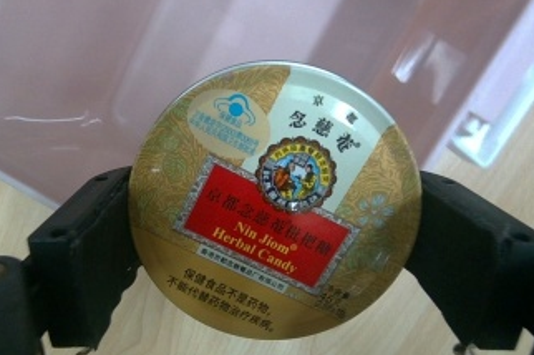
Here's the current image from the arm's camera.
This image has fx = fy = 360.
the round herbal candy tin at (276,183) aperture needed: 68 mm.
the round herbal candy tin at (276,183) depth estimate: 82 mm.
